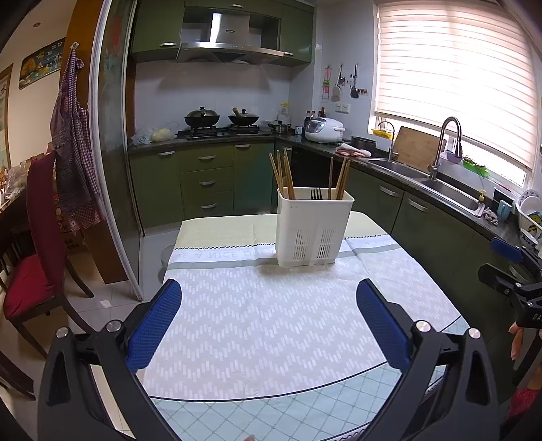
For the spot at pixel 238,175 and the spot at pixel 349,180, which is farther from the camera?
The more distant is the spot at pixel 238,175.
does the spot at pixel 347,77 exceed 3 m in distance from the camera
nope
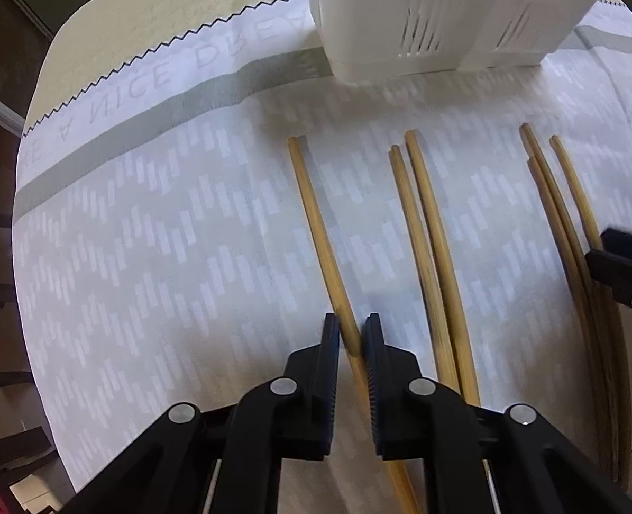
does the spot at pixel 594,282 exceed 0.2 m in distance from the camera
nope
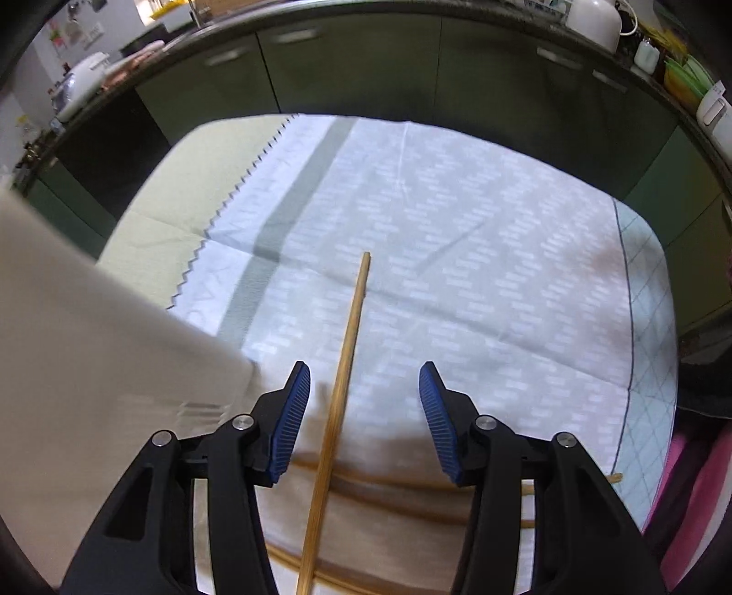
does the spot at pixel 305,314 exceed 0.3 m in distance from the camera
nope
